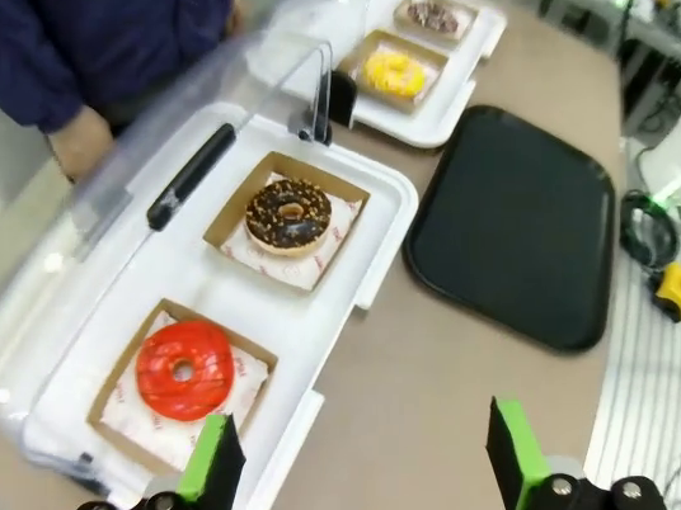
Q: What's the camera depth reading for the red donut @ [186, 369]?
Options: 38.8 cm | 6.7 cm | 21.6 cm | 12.0 cm
A: 38.8 cm
Q: What's the camera depth reading for the spot at [505, 128]?
Options: 41.3 cm | 64.9 cm
A: 64.9 cm
Q: What's the camera depth reading for the spot at [132, 5]?
Options: 70.9 cm | 47.3 cm
A: 47.3 cm
Q: What's the camera depth reading for the spot at [155, 326]?
Options: 41.7 cm | 65.4 cm
A: 41.7 cm
Q: What's the camera depth reading for the spot at [87, 117]?
Options: 37.8 cm | 53.5 cm | 75.5 cm
A: 53.5 cm
Q: What's the camera depth reading for the spot at [200, 420]?
Options: 22.9 cm | 39.0 cm
A: 39.0 cm
Q: How far off is the red donut @ [186, 369] from the spot at [200, 420]?
Options: 2.8 cm | 5.0 cm
A: 5.0 cm
